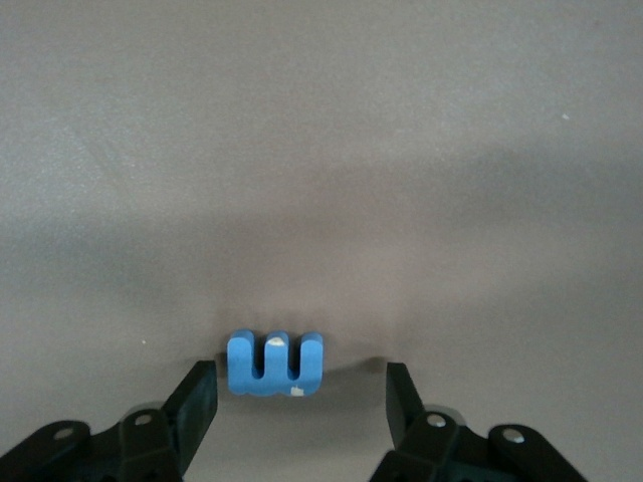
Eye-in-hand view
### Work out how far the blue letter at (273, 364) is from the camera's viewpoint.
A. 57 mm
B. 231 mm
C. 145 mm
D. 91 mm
C. 145 mm

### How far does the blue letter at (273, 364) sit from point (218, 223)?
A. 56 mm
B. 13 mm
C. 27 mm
A. 56 mm

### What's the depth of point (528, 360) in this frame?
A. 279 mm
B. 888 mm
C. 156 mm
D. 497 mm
C. 156 mm

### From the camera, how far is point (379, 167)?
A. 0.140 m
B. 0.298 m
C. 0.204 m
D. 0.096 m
A. 0.140 m

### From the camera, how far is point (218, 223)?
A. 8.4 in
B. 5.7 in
B. 5.7 in

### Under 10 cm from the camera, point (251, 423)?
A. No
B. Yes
A. No

